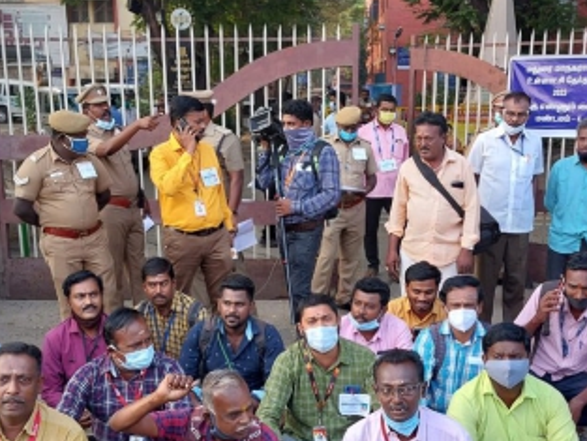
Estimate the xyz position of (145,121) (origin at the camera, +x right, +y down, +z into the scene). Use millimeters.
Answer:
(-1001, -668, 5541)

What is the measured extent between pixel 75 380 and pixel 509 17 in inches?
274

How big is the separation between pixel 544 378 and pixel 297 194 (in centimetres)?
227

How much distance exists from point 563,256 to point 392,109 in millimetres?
2167

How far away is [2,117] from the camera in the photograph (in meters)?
9.42

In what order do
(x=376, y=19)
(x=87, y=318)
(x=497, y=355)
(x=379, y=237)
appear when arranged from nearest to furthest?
(x=497, y=355) → (x=87, y=318) → (x=379, y=237) → (x=376, y=19)

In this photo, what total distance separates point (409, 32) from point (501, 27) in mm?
18800

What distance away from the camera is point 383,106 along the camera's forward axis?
24.6 ft

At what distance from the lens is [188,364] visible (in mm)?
4479

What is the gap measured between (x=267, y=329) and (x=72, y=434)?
5.35 ft

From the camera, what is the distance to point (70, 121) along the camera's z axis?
547 centimetres

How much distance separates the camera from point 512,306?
647 cm

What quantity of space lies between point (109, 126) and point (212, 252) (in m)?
1.35

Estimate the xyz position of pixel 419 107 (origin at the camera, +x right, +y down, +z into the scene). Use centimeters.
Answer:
(149, -133, 977)

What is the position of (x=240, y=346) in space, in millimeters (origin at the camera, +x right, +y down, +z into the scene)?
(-293, 702, 4506)

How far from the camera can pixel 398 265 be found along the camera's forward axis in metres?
5.94

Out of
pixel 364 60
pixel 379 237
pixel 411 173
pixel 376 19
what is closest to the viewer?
pixel 411 173

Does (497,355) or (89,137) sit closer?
(497,355)

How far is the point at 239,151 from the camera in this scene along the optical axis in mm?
6107

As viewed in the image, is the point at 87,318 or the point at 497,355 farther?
the point at 87,318

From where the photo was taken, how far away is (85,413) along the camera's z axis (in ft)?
13.0

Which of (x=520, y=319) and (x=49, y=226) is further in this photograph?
(x=49, y=226)

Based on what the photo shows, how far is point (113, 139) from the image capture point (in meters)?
5.86
